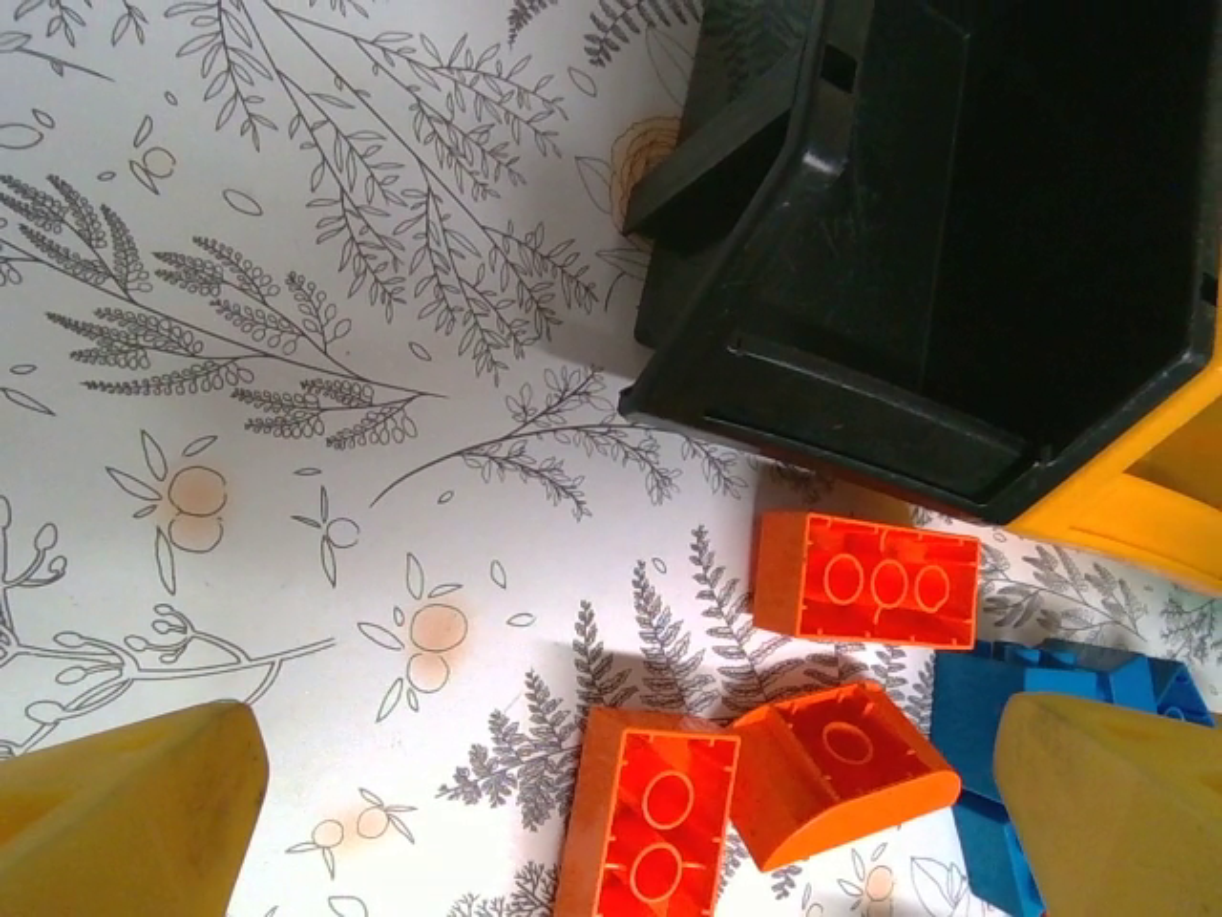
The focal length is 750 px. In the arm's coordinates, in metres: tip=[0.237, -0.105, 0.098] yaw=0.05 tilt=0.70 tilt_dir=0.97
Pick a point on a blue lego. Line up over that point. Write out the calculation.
Blue lego: pixel (974, 682)
Spot straight below the gripper: (459, 640)
Gap right in the picture ≈ 0.152 m
Gap up in the picture ≈ -0.023 m
Picture right, in the arm's axes = (cos(yaw), sin(yaw)) = (cos(0.05), sin(0.05)) = (0.999, 0.050)
Picture up, in the arm's axes = (-sin(yaw), cos(yaw)) = (-0.050, 0.999)
Move = gap right × picture right + gap up × picture up = 0.152 × (0.999, 0.050) + (-0.023) × (-0.050, 0.999) = (0.153, -0.015) m
Goal = tip + move = (0.237, -0.105) + (0.153, -0.015) = (0.390, -0.120) m
Length of the move = √(0.153² + (-0.015)²) = 0.154 m
Lined up to begin with (within 0.02 m)? 0.154 ≥ 0.02, so no
